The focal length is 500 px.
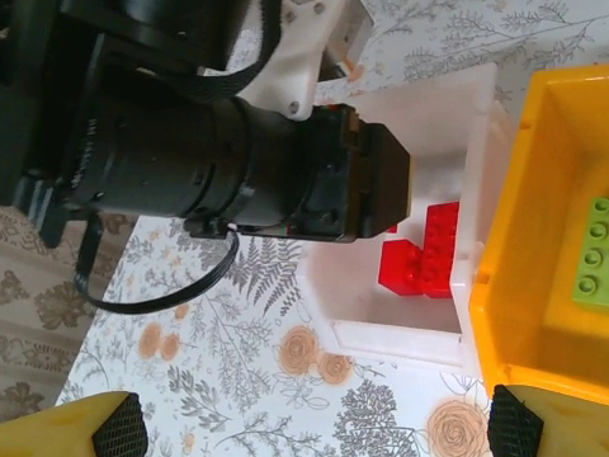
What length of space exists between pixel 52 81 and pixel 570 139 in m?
0.28

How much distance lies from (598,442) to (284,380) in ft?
1.16

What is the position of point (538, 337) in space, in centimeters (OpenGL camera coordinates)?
(13.7, -6.3, -28.7)

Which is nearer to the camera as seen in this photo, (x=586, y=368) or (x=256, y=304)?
(x=586, y=368)

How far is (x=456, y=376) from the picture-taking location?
317mm

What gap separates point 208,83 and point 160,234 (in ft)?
1.53

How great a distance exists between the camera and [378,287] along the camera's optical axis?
1.248 feet

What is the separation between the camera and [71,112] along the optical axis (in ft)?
0.52

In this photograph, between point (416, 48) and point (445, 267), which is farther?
point (416, 48)

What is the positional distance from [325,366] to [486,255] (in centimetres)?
18.0

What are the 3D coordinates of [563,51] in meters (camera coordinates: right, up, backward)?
(0.191, 0.130, -0.358)

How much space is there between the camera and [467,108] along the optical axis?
326 mm

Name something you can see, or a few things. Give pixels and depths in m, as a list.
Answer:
- white table cover (282, 427): 0.389 m
- orange-yellow plastic bin (508, 274): 0.253 m

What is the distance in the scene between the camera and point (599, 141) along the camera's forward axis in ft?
0.97

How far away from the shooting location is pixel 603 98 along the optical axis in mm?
258

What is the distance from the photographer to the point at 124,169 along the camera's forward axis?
0.17 metres

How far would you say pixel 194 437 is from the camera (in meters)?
0.45

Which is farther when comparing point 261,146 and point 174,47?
point 261,146
